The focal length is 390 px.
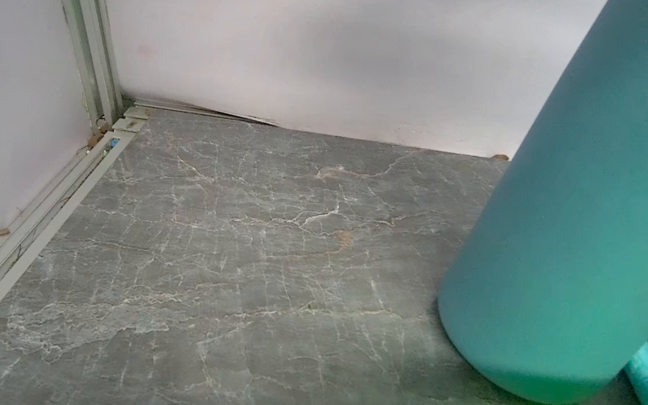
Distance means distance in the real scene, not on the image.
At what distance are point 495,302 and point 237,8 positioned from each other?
0.34 meters

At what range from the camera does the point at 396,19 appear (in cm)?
39.6

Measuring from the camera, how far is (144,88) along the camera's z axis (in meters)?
0.43

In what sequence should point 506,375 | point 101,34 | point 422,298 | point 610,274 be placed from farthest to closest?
point 101,34
point 422,298
point 506,375
point 610,274

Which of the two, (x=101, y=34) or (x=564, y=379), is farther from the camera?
(x=101, y=34)

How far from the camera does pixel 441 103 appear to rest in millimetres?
441

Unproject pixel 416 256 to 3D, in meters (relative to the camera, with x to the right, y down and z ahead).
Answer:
(0.069, 0.039, 0.312)

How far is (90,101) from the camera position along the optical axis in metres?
0.40

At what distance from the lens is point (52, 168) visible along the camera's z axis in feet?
1.17

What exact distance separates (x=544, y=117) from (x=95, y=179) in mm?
329

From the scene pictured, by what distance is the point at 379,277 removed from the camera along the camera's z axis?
0.29 meters

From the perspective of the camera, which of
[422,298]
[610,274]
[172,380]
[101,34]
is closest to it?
[610,274]

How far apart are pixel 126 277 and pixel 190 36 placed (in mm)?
262

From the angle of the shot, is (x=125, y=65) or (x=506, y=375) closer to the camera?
(x=506, y=375)

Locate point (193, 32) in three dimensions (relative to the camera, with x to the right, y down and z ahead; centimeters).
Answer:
(-14.0, -16.8, 40.0)

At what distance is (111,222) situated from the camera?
0.939 ft

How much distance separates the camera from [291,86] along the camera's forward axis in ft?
1.42

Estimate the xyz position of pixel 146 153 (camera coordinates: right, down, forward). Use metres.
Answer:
(-0.174, -0.045, 0.361)

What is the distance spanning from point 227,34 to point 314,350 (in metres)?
0.31

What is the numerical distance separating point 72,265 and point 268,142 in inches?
8.62

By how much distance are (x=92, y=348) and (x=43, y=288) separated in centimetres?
6.2

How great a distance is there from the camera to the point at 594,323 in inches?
7.73

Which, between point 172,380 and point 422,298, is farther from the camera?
point 422,298
